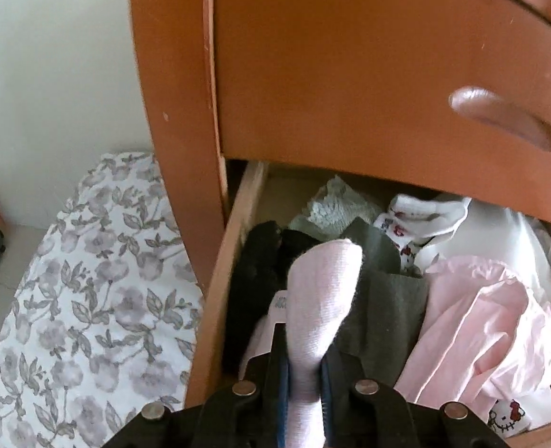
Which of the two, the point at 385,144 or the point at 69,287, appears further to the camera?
the point at 69,287

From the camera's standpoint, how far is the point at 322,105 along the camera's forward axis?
158mm

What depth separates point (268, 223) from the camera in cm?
19.7

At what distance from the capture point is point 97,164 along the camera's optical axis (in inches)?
24.63

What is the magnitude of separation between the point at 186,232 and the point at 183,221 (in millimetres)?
14

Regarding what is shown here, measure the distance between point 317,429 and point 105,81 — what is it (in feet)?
2.358

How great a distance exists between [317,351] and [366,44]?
0.471ft

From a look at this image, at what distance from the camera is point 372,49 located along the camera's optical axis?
0.414ft

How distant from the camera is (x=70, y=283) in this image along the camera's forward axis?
0.417 meters

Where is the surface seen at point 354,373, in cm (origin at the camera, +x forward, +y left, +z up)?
(7.9, -2.4, -4.6)

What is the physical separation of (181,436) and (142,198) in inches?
21.83

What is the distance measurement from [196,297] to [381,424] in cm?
39.2

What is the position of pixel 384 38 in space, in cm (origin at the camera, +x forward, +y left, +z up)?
(12.0, -5.2, 9.7)

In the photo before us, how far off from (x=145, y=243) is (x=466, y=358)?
48.6 cm

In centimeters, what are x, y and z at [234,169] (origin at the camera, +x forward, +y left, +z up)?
(23.7, 3.4, 4.5)

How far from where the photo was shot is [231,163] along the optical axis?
226 mm

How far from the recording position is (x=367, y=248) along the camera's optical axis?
0.182 m

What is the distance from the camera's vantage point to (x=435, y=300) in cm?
16.4

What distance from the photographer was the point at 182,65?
14.1cm

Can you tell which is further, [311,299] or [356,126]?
[356,126]

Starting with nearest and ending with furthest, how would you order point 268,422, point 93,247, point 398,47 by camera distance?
point 268,422 < point 398,47 < point 93,247

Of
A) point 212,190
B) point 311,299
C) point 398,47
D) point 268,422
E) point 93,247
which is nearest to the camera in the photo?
point 268,422

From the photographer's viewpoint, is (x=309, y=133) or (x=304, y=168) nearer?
(x=309, y=133)
